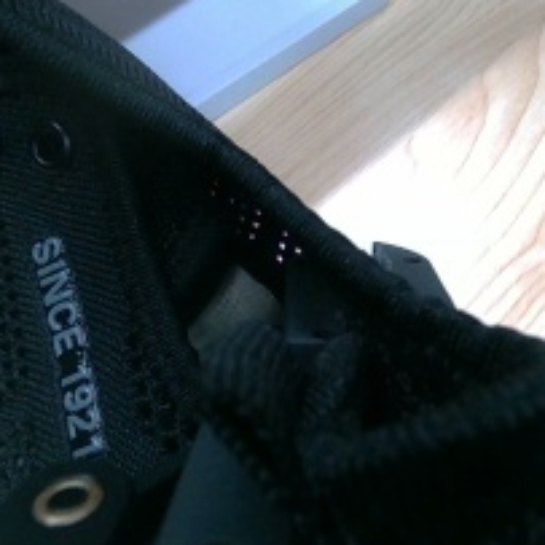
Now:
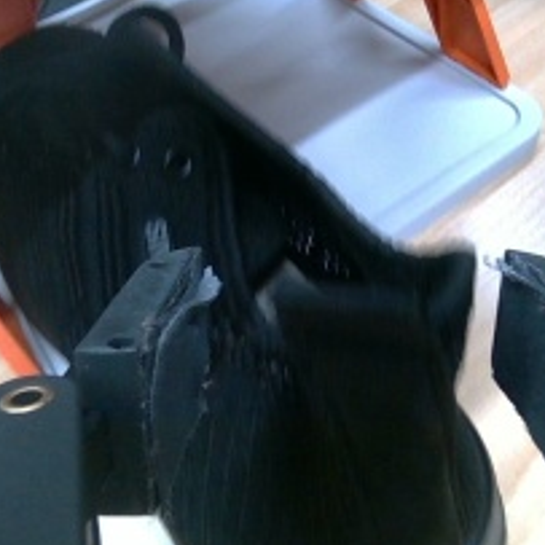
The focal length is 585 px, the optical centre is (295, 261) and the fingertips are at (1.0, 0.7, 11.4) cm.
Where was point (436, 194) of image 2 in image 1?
[300, 33]
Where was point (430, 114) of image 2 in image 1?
out of view
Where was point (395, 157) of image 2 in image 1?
[266, 9]
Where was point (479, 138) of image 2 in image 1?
out of view
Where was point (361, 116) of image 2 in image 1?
out of view
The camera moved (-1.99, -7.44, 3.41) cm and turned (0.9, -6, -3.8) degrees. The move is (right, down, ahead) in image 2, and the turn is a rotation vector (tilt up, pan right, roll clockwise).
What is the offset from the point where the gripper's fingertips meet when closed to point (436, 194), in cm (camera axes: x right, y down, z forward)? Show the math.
Match in image 1: (300, 33)
Lens distortion: small
Without the rotation = (300, 33) rotated by (-0.9, 6, 3.8) degrees = (376, 45)
Parallax in y = 45 - 194 = -149 px
Pixels from centre = 45 - 261 = -216 px
Depth = (focal length * move down - pixels from centre * move ahead) / parallax = (585 * (-7.44) - (-216) * 3.41) / (-149) = (-4352.4 - (-736.56)) / (-149) = -3615.84 / (-149) = 24.3 cm
Right of the camera = (x - centre x) * depth / focal length = (436 - 295) * 24.3 / 585 = 5.9 cm
Down from the camera = (y - centre y) * depth / focal length = (194 - 261) * 24.3 / 585 = -2.8 cm
Offset = (right, down, depth) - fingertips = (5.9, -2.8, 24.3) - (1.0, 0.7, 11.4) = (4.9, -3.5, 12.9) cm
Would the fingertips close on that exact spot? no
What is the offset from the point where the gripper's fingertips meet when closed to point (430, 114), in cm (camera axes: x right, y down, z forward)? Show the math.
Match in image 1: out of view, so can't triangulate
Estimated depth: about 26.7 cm
Right of the camera = (x - centre x) * depth / focal length = (430 - 295) * 26.7 / 585 = 6.2 cm
Down from the camera = (y - centre y) * depth / focal length = (114 - 261) * 26.7 / 585 = -6.7 cm
Offset = (right, down, depth) - fingertips = (6.2, -6.7, 26.7) - (1.0, 0.7, 11.4) = (5.2, -7.4, 15.3) cm
Would the fingertips close on that exact spot? no
